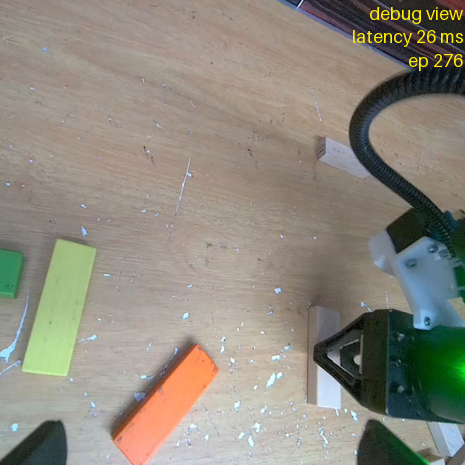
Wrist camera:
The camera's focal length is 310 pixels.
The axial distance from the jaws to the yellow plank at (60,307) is 12.2 cm.
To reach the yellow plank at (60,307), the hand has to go left.
